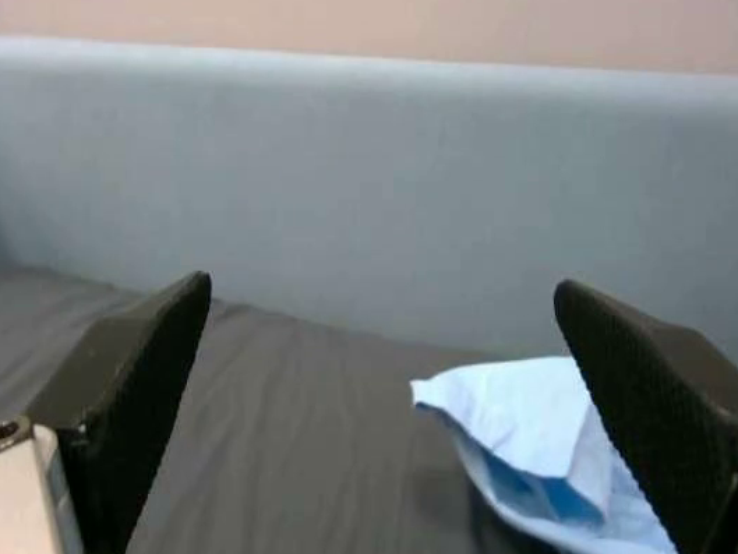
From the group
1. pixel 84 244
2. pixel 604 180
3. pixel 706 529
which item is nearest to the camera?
pixel 706 529

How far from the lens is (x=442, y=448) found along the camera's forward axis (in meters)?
0.543

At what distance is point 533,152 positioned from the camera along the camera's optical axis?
29.91 inches

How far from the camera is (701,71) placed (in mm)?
818

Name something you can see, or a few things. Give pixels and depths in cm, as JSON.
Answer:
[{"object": "shirt", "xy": [558, 433], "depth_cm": 39.3}]

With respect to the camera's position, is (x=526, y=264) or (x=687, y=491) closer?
(x=687, y=491)

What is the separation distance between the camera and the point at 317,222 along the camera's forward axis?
0.842 m

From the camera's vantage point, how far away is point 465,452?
425mm

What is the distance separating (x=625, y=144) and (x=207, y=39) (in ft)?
2.639

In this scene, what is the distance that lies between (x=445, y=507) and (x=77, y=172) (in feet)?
2.902

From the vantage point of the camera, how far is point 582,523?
381 mm

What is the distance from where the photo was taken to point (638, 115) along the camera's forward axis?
0.726 metres

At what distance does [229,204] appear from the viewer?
2.839 feet

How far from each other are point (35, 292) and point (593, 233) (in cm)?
100.6

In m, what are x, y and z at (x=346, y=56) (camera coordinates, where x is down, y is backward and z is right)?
(-0.301, -0.832, -0.041)

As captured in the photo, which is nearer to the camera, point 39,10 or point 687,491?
point 687,491

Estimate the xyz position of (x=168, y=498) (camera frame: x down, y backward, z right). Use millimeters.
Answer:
(174, -455, -210)

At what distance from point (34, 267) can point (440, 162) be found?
88.4 centimetres
